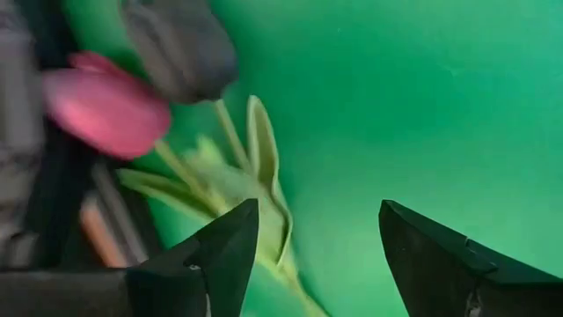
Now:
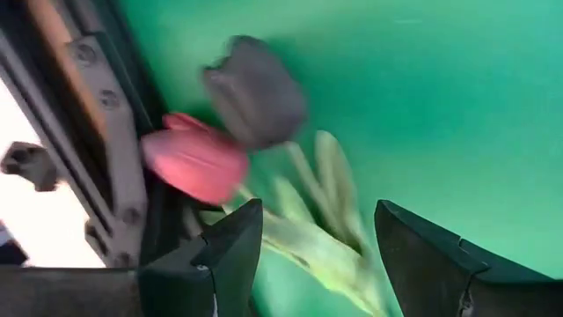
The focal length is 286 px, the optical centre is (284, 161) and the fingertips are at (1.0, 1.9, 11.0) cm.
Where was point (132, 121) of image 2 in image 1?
[32, 51]
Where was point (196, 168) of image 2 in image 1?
[109, 117]
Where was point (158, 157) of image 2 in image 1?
[63, 97]
